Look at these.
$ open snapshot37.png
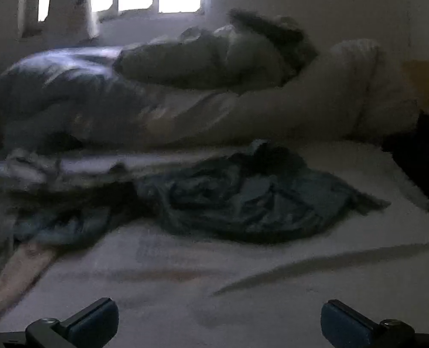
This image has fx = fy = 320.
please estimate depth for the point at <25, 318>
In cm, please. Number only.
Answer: 25.4
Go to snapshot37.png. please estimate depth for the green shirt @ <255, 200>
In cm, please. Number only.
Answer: 49.6
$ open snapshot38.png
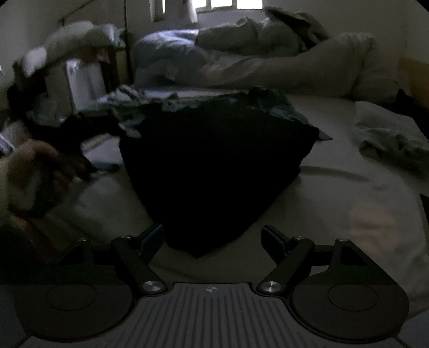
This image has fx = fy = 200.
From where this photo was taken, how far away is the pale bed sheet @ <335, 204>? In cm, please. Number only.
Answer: 26.7
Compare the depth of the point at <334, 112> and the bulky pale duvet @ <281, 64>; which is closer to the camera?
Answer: point at <334, 112>
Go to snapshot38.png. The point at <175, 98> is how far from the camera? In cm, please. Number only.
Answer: 65.5
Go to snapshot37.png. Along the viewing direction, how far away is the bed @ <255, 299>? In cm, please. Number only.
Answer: 30.0
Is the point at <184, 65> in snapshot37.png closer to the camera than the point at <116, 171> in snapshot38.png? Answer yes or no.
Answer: No
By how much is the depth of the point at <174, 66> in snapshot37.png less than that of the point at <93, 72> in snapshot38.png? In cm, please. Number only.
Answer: 15.3
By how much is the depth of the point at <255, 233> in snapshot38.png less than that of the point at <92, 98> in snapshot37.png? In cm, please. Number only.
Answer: 62.3
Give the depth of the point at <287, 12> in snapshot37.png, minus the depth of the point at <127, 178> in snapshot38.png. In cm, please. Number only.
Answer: 106.5
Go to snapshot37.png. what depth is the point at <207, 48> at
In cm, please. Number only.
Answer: 95.6
